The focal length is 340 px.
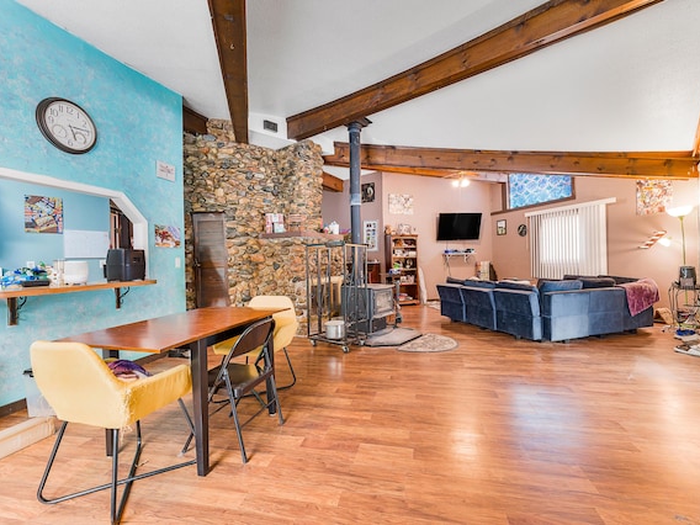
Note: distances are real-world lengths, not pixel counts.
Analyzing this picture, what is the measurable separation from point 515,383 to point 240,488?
2375 millimetres

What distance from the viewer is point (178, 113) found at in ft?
13.1

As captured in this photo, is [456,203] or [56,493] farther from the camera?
[456,203]

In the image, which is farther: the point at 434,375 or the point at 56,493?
the point at 434,375

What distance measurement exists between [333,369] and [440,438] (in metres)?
1.55

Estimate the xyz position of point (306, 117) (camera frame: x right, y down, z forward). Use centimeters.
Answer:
(-62, -206, 486)

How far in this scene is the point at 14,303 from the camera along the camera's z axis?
2.50 metres

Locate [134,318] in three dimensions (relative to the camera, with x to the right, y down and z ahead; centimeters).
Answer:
(-219, 57, 350)

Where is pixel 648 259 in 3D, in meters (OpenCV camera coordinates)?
(5.30, -0.06, 6.02)

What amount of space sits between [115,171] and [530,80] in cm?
427

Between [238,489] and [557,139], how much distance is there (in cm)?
584

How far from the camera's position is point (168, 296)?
3852 millimetres

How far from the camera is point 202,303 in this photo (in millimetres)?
4954

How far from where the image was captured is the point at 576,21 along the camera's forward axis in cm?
252

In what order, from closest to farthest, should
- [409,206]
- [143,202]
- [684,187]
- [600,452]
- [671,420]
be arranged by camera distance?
[600,452]
[671,420]
[143,202]
[684,187]
[409,206]

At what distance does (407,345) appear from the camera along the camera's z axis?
4.28 metres

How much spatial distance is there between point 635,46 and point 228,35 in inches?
134

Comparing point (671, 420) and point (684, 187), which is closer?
point (671, 420)

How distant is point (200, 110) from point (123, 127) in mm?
1381

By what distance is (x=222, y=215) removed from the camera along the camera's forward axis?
494 cm

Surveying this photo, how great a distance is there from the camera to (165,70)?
3522 mm

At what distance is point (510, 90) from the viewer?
3.80 meters

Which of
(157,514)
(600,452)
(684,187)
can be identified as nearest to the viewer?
(157,514)
